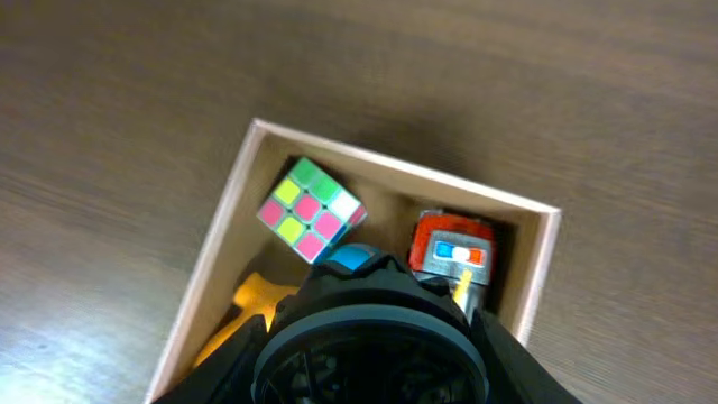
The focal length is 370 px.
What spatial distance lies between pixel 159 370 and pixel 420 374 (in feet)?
0.67

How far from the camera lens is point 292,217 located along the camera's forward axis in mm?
261

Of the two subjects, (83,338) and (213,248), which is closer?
(213,248)

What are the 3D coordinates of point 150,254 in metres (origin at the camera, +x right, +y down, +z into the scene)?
(-0.190, 0.050, 0.336)

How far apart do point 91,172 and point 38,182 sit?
0.197 feet

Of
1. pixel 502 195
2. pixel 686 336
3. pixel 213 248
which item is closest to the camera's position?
pixel 502 195

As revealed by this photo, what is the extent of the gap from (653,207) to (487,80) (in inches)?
6.62

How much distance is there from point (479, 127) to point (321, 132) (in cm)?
14.1

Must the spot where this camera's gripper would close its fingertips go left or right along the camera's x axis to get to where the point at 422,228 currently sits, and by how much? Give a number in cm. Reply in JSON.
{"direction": "right", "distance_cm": 4.7}

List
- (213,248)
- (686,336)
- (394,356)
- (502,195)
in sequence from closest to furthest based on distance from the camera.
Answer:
(394,356), (502,195), (213,248), (686,336)

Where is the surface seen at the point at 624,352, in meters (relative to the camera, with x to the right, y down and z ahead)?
(0.202, 0.114, 0.271)

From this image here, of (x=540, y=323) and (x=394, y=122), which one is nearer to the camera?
(x=540, y=323)

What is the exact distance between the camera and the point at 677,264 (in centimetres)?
27.7

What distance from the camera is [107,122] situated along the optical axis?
1.213 feet

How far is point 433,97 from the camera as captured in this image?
1.075ft

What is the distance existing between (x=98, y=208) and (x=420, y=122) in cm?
32.0

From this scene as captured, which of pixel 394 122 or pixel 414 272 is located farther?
pixel 394 122

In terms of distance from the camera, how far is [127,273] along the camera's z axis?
336 millimetres

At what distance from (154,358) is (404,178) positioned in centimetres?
27.2

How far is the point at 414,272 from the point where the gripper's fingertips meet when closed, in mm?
154

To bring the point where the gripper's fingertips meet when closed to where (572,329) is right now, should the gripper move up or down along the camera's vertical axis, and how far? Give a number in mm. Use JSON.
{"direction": "down", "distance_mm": 64}

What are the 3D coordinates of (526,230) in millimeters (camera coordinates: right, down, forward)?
(105, 18, 223)

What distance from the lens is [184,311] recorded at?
0.22m

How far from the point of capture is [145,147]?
358mm

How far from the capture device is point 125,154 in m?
0.36

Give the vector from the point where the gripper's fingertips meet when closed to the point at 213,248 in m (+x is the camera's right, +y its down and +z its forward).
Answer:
(-0.089, -0.005, 0.134)

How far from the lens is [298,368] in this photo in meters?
0.07
